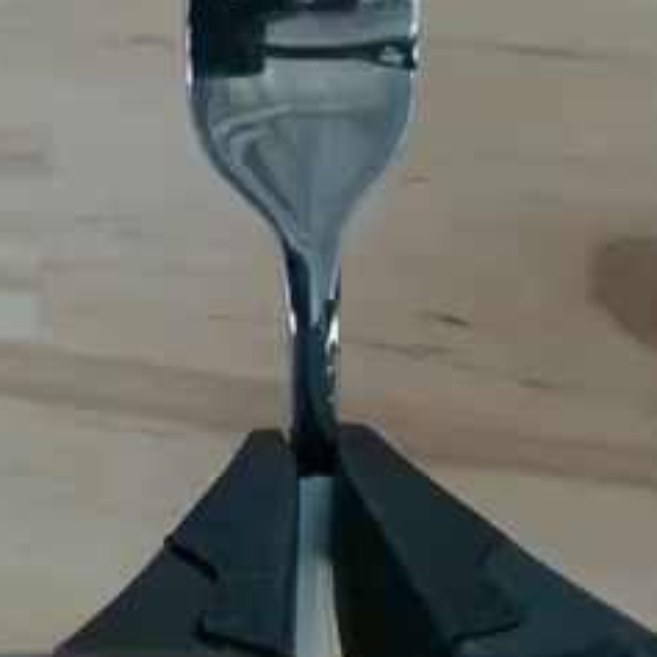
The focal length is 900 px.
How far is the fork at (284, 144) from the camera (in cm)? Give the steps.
True size ≈ 2.3 cm
Endpoints: (203, 144), (403, 144)
Size in pixels = 403 - 203 = 200 px
Distance = focal length × true size / size in pixels = 900 × 2.3 / 200 = 10.3 cm
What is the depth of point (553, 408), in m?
0.140
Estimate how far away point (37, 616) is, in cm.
17.7
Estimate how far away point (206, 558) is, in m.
0.071
